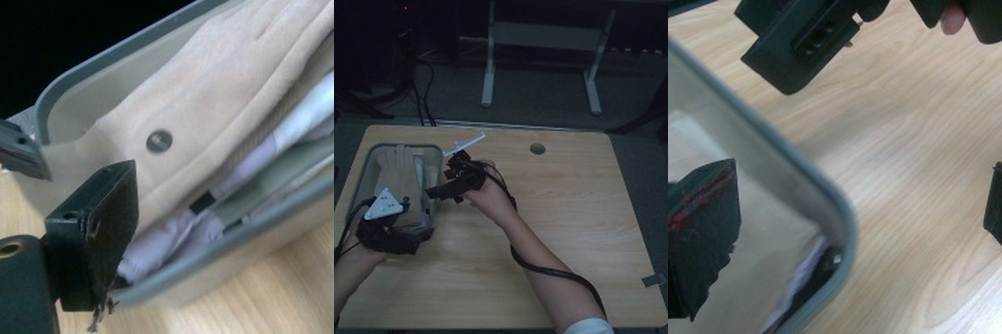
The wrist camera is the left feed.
Operator: If you measured from the camera, would the folded pale cloths at pixel <309, 110> or the spot at <258, 290> be closer?
Robot: The folded pale cloths at pixel <309, 110> sits closer.
Operator: What distance separates the beige glove at pixel <234, 89> from the camera?
Robot: It's 16.2 cm away.
Operator: Compute the depth of the spot at <250, 20> in camera coordinates.
Robot: It's 17.6 cm away.
Operator: The spot at <195, 144> or the spot at <102, 229>: which one is farther away from the camera?
Robot: Looks like the spot at <195, 144>.
Operator: From where this photo was taken, how far away is the spot at <170, 216>?
Robot: About 16.5 cm.
Operator: Guess how far the spot at <107, 240> is from the lens.
Robot: Roughly 7.7 cm.
Operator: What's the depth of the spot at <12, 158> in this frame?
Robot: The spot at <12, 158> sits about 13.1 cm away.
Operator: How much distance lies between the beige glove at pixel <234, 89> and the folded pale cloths at pixel <309, 110>, point to point?
Robot: ~5.1 cm
